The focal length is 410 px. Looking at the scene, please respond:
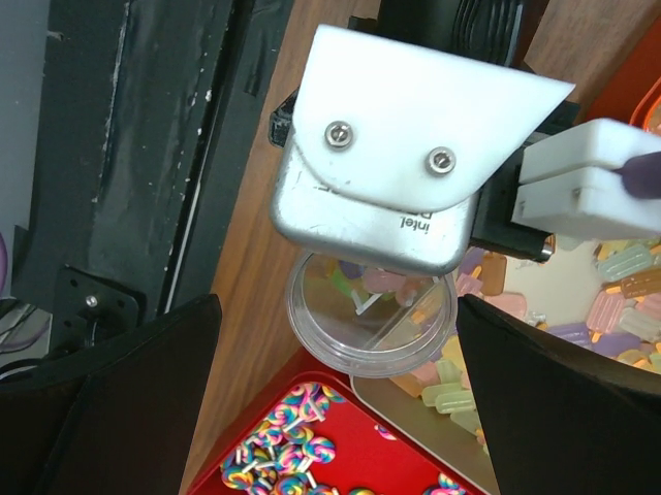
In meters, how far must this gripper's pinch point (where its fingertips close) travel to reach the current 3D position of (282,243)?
0.139

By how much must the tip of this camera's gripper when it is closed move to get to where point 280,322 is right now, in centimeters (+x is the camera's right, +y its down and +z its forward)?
(-4.2, 3.3, 15.4)

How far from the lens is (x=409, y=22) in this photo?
125mm

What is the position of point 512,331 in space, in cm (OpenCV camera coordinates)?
(4.5, 2.0, 10.4)

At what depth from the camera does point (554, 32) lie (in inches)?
8.36

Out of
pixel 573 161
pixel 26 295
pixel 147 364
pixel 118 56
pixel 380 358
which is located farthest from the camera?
pixel 26 295

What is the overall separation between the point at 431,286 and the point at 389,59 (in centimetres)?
11.7

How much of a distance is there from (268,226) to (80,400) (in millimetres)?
212

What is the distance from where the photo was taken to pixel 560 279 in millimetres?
251

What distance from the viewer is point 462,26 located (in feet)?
0.348

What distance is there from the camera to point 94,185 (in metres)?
0.285

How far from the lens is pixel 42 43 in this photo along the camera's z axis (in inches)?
10.08

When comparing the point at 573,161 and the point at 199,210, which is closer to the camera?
the point at 573,161

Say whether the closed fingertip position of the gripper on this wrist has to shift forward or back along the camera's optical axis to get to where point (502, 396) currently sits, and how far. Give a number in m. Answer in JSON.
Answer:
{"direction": "back", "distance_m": 0.044}

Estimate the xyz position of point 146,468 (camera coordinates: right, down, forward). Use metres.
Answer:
(-0.046, 0.051, 0.095)

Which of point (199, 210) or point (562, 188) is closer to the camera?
point (562, 188)

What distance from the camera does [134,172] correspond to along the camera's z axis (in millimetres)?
278

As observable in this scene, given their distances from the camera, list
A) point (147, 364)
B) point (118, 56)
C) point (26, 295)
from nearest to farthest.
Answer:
point (147, 364)
point (118, 56)
point (26, 295)

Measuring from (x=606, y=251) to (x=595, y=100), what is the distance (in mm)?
87

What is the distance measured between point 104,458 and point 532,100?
0.357 feet

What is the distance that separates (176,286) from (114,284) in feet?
0.148

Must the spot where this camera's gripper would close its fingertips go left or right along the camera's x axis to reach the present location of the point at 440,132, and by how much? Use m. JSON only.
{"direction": "right", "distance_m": 0.021}

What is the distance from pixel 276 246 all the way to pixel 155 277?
0.330ft

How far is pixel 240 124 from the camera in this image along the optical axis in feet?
0.901

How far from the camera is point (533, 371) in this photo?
0.089m

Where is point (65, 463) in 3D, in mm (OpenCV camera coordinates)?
(-46, 36, 68)

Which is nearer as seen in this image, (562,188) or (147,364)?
(562,188)
